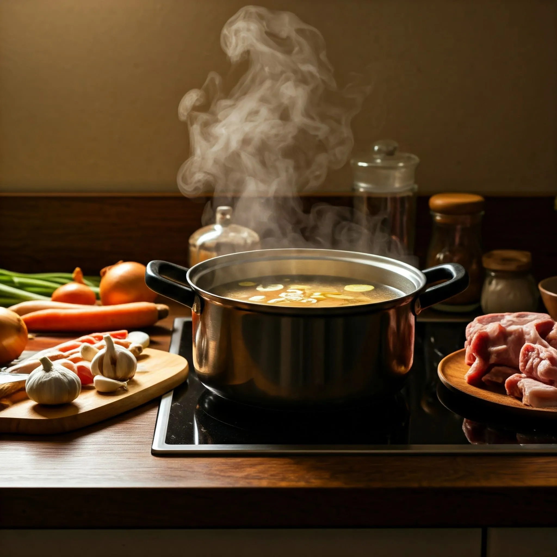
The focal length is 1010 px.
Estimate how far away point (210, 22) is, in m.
1.40
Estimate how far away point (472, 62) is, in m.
1.42
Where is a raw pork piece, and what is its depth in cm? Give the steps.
Pixel: (503, 321)
Endpoints: (466, 328), (547, 315)
Size in the image = sqrt((547 - 466)**2 + (328 - 315)**2) = 82 px
True size ~ 8.9 cm
Distance = focal length * true size / size in the image = 1010 * 8.9 / 82 = 109.6 cm
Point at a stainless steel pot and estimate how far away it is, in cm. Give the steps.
Pixel: (303, 333)
Endpoints: (152, 289), (466, 284)
Size in the image = sqrt((466 - 152)**2 + (289 - 284)**2) = 314 px
True size ~ 30.0 cm
Distance = focal length * true size / size in the image = 1010 * 30.0 / 314 = 96.5 cm
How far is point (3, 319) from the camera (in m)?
1.10
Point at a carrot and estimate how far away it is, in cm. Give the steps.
Pixel: (97, 317)
Endpoints: (25, 322), (167, 313)
Size in the image = sqrt((167 - 25)**2 + (322 - 313)**2) = 142 px
True size ~ 17.5 cm
Distance = focal length * true size / size in the image = 1010 * 17.5 / 142 = 124.5 cm
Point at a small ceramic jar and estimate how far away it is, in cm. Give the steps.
Pixel: (508, 282)
Endpoints: (504, 249), (512, 311)
Size in the image = sqrt((512 - 504)**2 + (311 - 249)**2) = 63 px
True size ~ 7.9 cm
Distance = focal length * true size / size in the image = 1010 * 7.9 / 63 = 126.7 cm
